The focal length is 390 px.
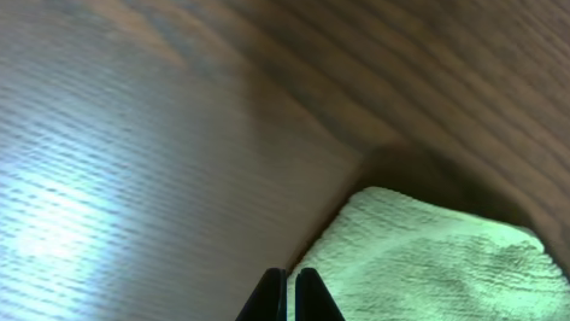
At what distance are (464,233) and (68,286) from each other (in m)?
0.205

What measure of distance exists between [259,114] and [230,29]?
0.039m

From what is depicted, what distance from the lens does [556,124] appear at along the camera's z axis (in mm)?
219

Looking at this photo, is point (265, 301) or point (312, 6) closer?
point (265, 301)

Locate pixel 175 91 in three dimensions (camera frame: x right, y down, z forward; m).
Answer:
(-0.048, -0.030, 0.170)

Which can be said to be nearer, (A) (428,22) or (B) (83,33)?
(B) (83,33)

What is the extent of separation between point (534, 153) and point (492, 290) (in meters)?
0.083

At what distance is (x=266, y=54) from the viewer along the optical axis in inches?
6.84

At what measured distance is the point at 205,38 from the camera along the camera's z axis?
16.6 cm

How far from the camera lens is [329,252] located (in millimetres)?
205

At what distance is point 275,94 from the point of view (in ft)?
0.589

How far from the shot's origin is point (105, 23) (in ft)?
0.514

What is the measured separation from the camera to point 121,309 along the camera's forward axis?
193 millimetres

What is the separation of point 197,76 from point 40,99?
0.209ft

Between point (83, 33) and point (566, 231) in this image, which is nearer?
point (83, 33)

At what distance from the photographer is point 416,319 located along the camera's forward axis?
0.732 feet

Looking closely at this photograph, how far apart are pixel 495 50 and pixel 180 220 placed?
18.0 cm

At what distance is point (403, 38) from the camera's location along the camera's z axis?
18.5cm

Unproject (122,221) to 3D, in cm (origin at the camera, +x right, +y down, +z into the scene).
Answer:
(-7.5, 2.8, 18.1)

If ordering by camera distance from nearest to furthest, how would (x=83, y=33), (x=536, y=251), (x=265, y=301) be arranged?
(x=265, y=301), (x=83, y=33), (x=536, y=251)

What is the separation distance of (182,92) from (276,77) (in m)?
0.042

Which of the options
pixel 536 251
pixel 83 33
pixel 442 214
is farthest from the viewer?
pixel 536 251

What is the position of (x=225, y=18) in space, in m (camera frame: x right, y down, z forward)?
(-0.025, -0.061, 0.166)
